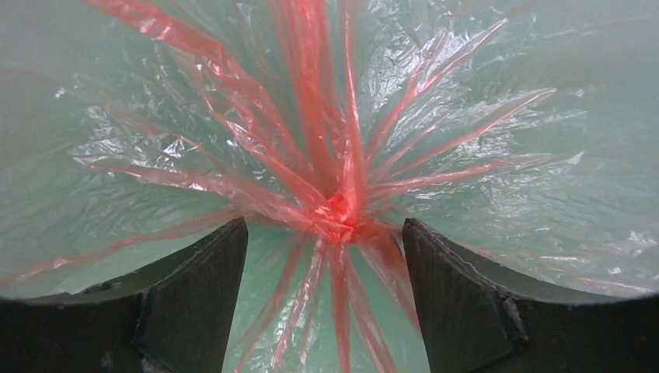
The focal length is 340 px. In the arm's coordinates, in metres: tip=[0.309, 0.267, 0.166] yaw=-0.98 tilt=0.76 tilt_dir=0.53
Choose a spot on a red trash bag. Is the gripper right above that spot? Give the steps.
Red trash bag: at (342, 205)
Going straight down, the gripper lands at: (324, 223)
Offset right in the picture ≈ 0.009 m
Offset up in the picture ≈ 0.008 m
Picture right, in the arm's axes = (cos(yaw), sin(yaw)) = (cos(-0.98), sin(-0.98)) = (0.557, -0.830)
Picture up, in the arm's axes = (-sin(yaw), cos(yaw)) = (0.830, 0.557)
Move = offset right × picture right + offset up × picture up = 0.009 × (0.557, -0.830) + 0.008 × (0.830, 0.557) = (0.012, -0.003) m
Target = tip + move = (0.309, 0.267) + (0.012, -0.003) = (0.321, 0.264) m
Distance to move = √(0.012² + (-0.003)²) = 0.012 m
Lined up (within 0.02 m)? 0.012 < 0.02, so yes
